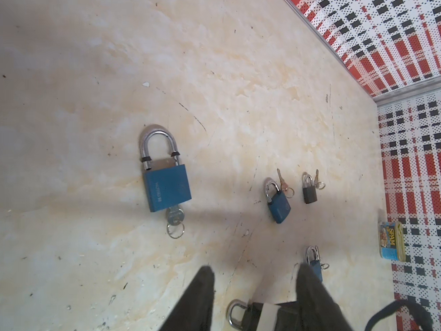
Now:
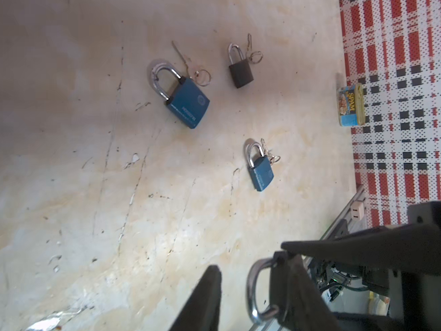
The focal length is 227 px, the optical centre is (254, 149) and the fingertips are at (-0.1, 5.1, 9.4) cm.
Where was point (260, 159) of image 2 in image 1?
[314, 261]
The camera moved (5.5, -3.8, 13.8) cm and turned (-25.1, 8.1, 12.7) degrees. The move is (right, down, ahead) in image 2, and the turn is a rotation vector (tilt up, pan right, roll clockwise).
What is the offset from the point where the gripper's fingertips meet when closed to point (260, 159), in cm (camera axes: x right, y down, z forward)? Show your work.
Same point in image 1: (314, 261)
Lens distortion: small, but non-square pixels can throw off triangulation
Depth by eye ≈ 32.4 cm
Right of the camera = (x − centre x) × depth ÷ focal length = (260 − 254) × 32.4 ÷ 227 = 0.9 cm
Down from the camera = (y − centre y) × depth ÷ focal length = (159 − 149) × 32.4 ÷ 227 = 1.4 cm
Offset = (right, down, depth) − fingertips = (0.9, 1.4, 32.4) − (-0.1, 5.1, 9.4) = (1.0, -3.7, 23.0) cm
Between the fingers? no
